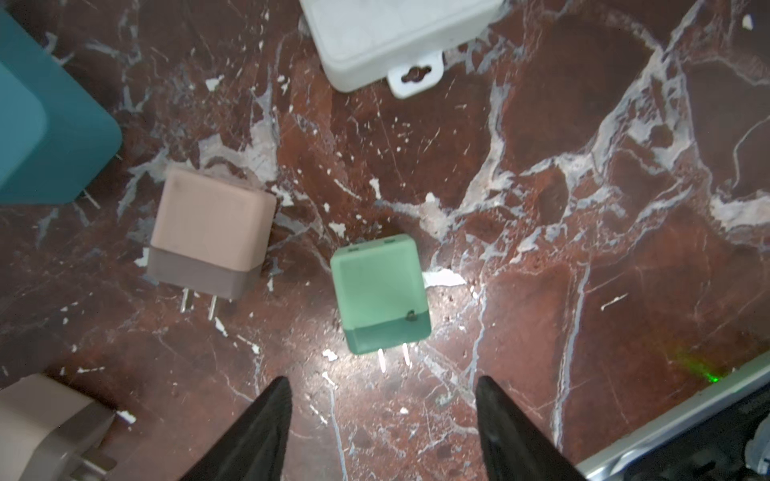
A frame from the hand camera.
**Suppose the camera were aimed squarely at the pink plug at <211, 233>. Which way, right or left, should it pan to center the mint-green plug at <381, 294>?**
Right.

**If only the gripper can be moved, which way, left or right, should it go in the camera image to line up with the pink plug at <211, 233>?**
Left.

